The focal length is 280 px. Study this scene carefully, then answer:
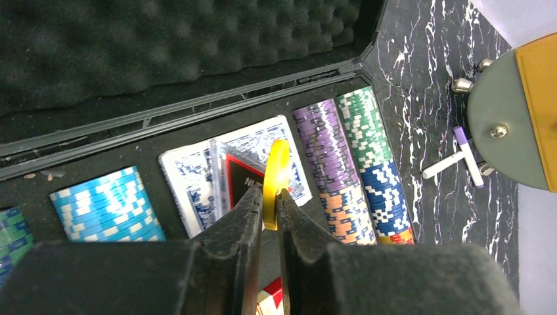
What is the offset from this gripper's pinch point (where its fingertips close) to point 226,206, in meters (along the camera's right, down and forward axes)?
(-0.025, 0.009, 0.013)

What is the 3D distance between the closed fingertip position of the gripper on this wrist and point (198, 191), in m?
0.043

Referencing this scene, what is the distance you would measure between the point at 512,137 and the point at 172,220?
1.618 ft

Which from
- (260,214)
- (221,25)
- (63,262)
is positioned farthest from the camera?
(221,25)

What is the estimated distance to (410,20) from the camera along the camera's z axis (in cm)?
41.5

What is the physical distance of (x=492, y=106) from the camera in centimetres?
42.0

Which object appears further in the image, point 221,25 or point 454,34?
point 454,34

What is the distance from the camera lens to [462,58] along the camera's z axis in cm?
50.3

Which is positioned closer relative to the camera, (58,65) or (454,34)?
(58,65)

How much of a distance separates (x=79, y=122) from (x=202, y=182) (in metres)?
0.068

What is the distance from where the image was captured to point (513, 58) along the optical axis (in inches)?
14.88

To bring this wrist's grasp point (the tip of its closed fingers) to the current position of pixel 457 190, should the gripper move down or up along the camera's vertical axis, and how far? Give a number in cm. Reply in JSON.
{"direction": "down", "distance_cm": 3.2}

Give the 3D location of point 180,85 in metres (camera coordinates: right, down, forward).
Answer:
(-0.057, -0.046, 0.174)

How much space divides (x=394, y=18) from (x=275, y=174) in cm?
36.9

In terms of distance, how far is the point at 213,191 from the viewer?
6.60 inches

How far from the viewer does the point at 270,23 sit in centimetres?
19.7

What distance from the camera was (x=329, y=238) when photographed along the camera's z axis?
0.083 metres

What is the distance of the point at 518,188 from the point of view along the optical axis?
2.130 feet

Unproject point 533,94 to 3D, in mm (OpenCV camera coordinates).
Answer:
(350, -89, 377)

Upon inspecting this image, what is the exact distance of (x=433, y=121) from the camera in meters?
0.432

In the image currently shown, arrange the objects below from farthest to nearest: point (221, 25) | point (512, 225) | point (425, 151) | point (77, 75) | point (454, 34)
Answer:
point (512, 225) → point (454, 34) → point (425, 151) → point (221, 25) → point (77, 75)

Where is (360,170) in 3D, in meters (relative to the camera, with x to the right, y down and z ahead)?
(0.077, 0.009, 0.250)

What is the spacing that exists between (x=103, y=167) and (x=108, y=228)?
33mm

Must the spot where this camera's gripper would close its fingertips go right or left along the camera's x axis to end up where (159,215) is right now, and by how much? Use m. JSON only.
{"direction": "left", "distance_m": 0.061}

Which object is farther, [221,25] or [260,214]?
[221,25]

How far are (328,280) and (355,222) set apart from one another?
0.195 metres

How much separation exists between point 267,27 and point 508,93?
1.290ft
